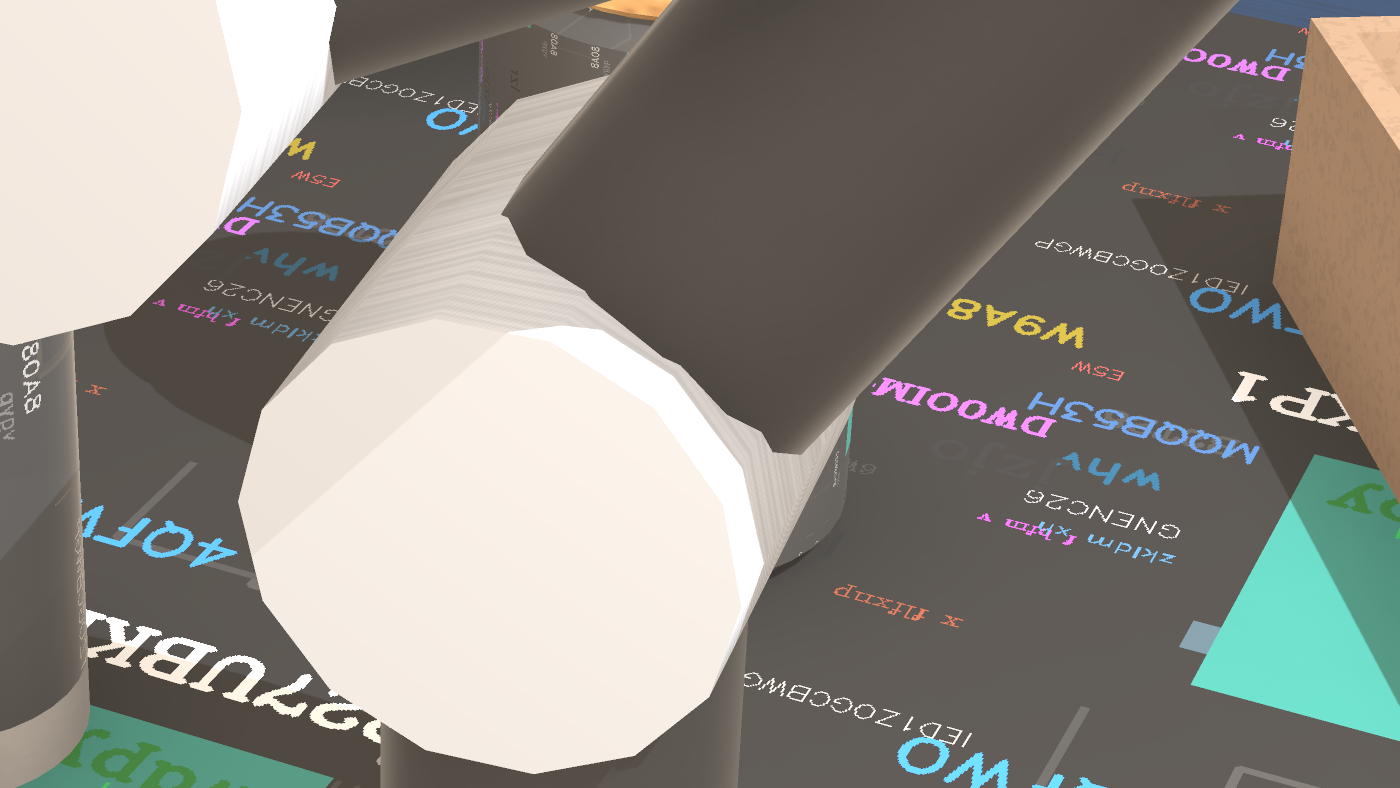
**Question:** Need depth of the point at (x=616, y=709) from the camera. (in cm) Leave out the unit.
**Answer:** 57.1

**Question:** What distance separates the point at (x=549, y=705) from the point at (x=690, y=600)? (in cm) Leave out the unit.
**Answer:** 3.2

**Question:** Of the point at (x=510, y=736) and the point at (x=1118, y=229), which sits deeper in the scene?
**Answer:** point at (x=1118, y=229)

**Question:** Camera-to-point at (x=1399, y=556) range? (in cm) Leave out the unit.
**Answer:** 85.5

